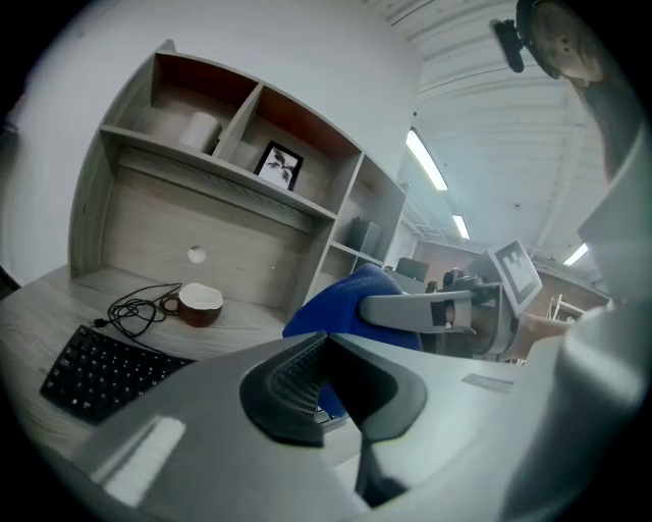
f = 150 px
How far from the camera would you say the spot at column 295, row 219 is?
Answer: about 459 mm
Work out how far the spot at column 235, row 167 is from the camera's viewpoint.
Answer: about 247 mm
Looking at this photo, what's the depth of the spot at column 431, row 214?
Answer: about 3769 mm
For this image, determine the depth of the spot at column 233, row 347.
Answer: about 265 mm
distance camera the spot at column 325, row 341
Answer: about 101 mm
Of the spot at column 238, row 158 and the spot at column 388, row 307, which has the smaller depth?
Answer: the spot at column 388, row 307
